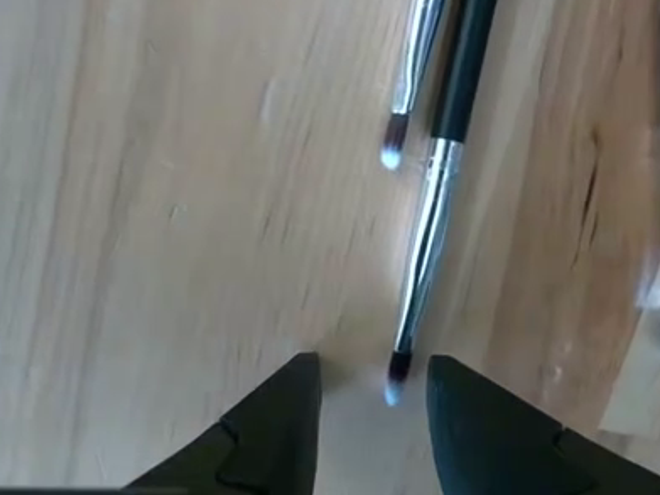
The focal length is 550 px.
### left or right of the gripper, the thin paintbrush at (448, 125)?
right

